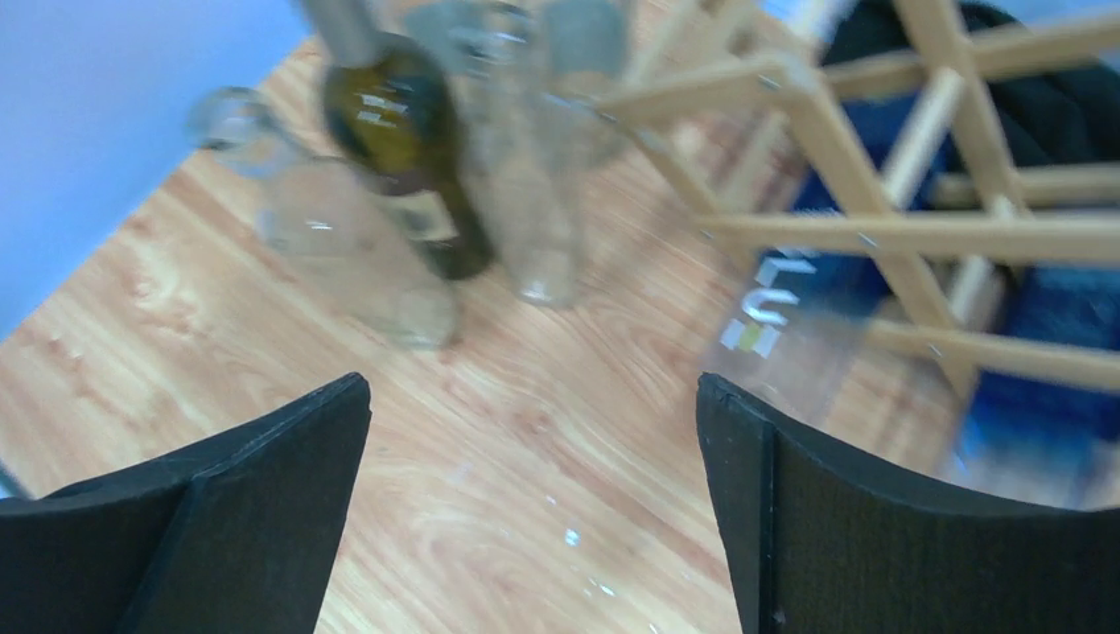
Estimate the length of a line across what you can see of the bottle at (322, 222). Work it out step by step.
True size ≈ 5.4 cm
Opposite edges: (282, 257), (366, 187)
Size in the image = √((366 - 282)² + (257 - 187)²) = 109 px
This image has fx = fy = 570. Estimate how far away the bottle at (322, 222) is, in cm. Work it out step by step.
Depth = focal length · true size / size in the image = 570 · 5.4 / 109 = 28.2 cm
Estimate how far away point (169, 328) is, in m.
0.47
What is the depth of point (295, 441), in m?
0.11
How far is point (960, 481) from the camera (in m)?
0.34
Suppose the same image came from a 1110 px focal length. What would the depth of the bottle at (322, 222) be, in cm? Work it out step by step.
Depth = focal length · true size / size in the image = 1110 · 5.4 / 109 = 55.0 cm
